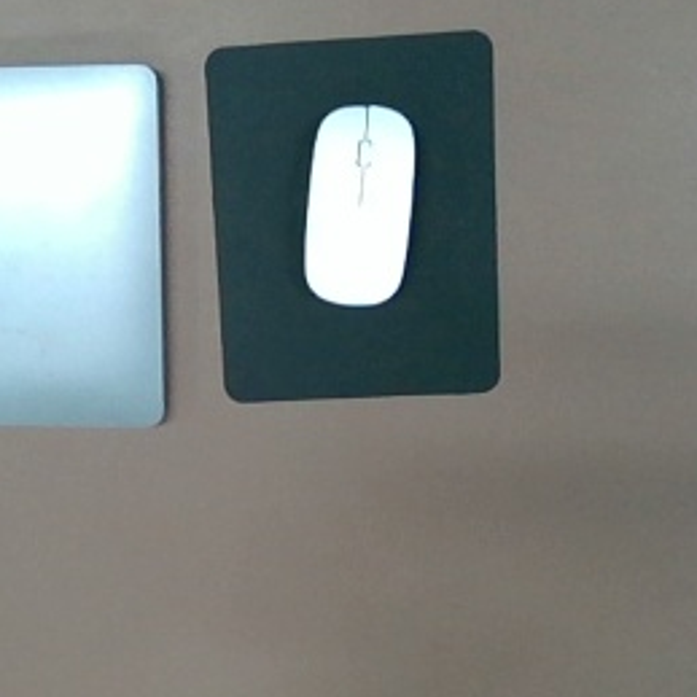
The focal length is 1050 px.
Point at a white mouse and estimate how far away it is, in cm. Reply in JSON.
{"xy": [364, 149], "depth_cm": 58.7}
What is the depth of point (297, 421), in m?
0.632
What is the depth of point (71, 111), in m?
0.601
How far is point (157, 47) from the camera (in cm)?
60.1
